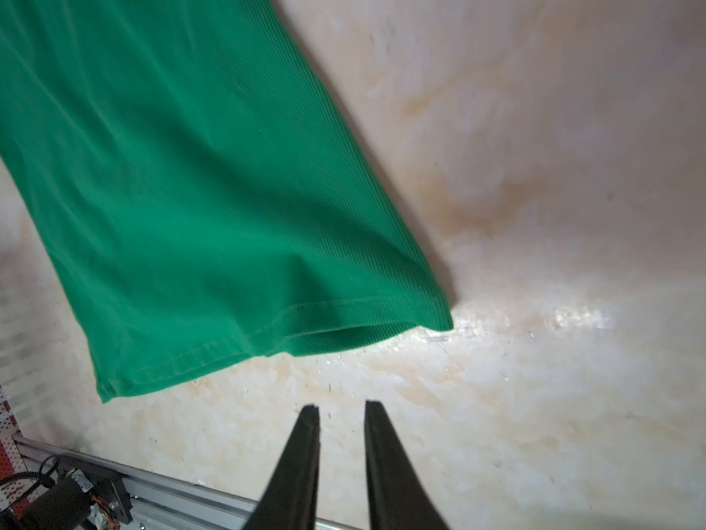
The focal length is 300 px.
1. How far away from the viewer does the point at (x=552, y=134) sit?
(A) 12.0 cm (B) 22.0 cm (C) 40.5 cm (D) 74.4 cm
A
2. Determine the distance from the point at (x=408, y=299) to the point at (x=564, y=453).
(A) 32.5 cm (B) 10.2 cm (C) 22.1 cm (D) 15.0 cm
B
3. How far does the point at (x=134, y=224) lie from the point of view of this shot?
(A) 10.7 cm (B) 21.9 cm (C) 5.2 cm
B
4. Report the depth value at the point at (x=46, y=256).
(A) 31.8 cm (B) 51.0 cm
A
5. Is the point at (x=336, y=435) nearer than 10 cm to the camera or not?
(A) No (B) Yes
A
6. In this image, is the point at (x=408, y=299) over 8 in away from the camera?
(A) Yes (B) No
B
